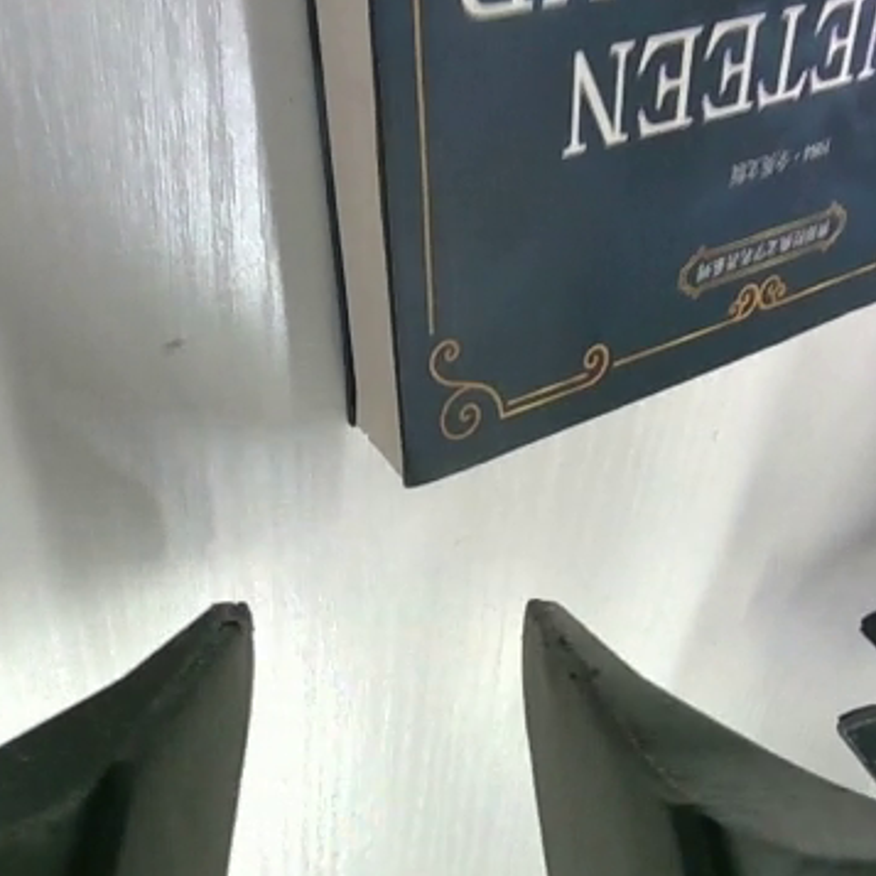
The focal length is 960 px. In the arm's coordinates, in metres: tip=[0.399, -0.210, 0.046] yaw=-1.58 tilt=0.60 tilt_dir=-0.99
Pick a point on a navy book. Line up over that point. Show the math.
Navy book: at (641, 146)
Where the gripper would land: (307, 542)
Offset right in the picture ≈ 0.044 m
Offset up in the picture ≈ 0.066 m
Picture right, in the arm's axes = (cos(yaw), sin(yaw)) = (cos(-1.58), sin(-1.58)) = (-0.009, -1.000)
Picture up, in the arm's axes = (-sin(yaw), cos(yaw)) = (1.000, -0.009)
Move = offset right × picture right + offset up × picture up = 0.044 × (-0.009, -1.000) + 0.066 × (1.000, -0.009) = (0.066, -0.045) m
Goal = tip + move = (0.399, -0.210) + (0.066, -0.045) = (0.465, -0.255) m
Distance to move = √(0.066² + (-0.045)²) = 0.080 m
Already lined up (within 0.02 m)? 0.080 ≥ 0.02, so no
